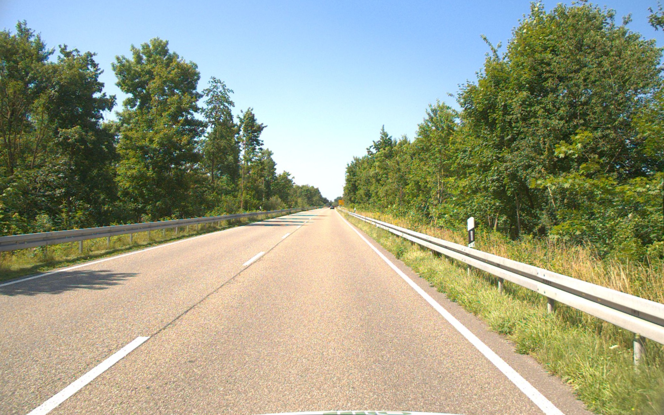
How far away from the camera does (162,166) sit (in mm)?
39691

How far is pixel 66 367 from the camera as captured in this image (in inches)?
208

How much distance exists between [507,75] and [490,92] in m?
0.86

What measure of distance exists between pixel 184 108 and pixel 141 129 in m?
3.69

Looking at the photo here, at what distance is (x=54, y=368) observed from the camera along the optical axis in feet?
17.2

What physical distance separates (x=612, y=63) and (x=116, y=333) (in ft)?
59.7

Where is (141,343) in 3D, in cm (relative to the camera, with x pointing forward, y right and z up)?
(619, -217, -147)

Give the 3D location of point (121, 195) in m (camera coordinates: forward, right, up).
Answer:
(40.22, -15.51, 0.56)

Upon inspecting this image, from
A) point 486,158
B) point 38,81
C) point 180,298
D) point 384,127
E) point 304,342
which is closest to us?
point 304,342

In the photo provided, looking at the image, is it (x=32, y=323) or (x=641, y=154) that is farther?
(x=641, y=154)

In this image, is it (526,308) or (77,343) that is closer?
(77,343)

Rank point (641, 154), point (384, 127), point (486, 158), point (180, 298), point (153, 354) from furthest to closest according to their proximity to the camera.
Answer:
point (384, 127)
point (486, 158)
point (641, 154)
point (180, 298)
point (153, 354)

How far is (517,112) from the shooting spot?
20.1m

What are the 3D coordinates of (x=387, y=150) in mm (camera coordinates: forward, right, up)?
(67017, 6043, 6073)

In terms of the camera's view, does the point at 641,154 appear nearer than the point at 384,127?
Yes

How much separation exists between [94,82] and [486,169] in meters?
21.9

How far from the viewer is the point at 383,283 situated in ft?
36.7

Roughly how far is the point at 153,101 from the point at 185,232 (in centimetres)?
1707

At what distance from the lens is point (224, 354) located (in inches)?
229

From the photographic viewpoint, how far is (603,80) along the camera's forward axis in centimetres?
1891

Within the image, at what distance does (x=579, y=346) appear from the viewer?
5.26 metres

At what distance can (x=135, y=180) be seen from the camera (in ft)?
140

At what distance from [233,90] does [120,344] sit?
58.0 meters
